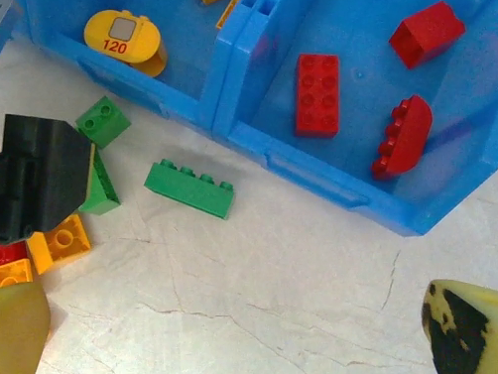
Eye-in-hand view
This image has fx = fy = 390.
sideways offset the long green brick located at (189, 188) vs gripper
I need it in cm.

3.0 centimeters to the left

Left or right: where is the containers located at (251, 35) relative to the jaws?

right

How big a vertical shift, in the end effector's frame, aims the gripper at the containers located at (251, 35) in cm?

3.6 centimeters up

